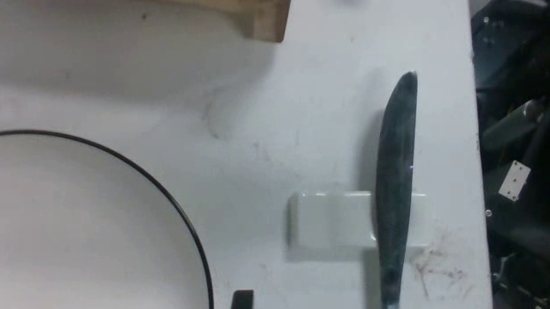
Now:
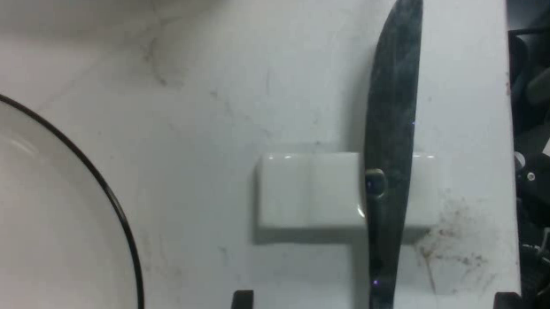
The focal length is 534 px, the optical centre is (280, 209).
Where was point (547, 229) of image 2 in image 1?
[504, 258]
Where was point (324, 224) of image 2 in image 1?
[345, 246]
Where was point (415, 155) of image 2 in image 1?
[413, 194]
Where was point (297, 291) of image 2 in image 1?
[322, 299]
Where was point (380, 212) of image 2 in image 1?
[388, 238]
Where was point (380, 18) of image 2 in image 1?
[382, 90]
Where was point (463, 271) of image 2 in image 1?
[449, 282]
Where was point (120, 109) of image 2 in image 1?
[182, 156]
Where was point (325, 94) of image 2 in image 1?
[341, 146]
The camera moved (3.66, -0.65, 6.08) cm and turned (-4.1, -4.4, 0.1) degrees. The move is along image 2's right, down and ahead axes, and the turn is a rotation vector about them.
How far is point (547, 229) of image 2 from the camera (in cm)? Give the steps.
Same point in image 1: (504, 258)
Lens distortion: small
With the camera's turn undone = (504, 258) rotated by (4.1, 4.4, -0.1) degrees = (553, 220)
Disparity in y = 220 - 229 = -9 px, too small to triangulate
Depth by eye ≈ 53.8 cm
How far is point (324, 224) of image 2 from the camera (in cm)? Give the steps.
Same point in image 1: (345, 246)
Lens distortion: small
With the camera's turn undone = (345, 246) rotated by (4.1, 4.4, -0.1) degrees = (387, 208)
Disparity in x = 387 - 324 = 63 px
Pixels from centre = 387 - 280 = 107 px
Depth = (focal length * move right - pixels from centre * move ahead) / disparity = (534 * 3.66 - 107 * 6.08) / 63 = (1954.44 - 650.56) / 63 = 1303.88 / 63 = 20.7 cm
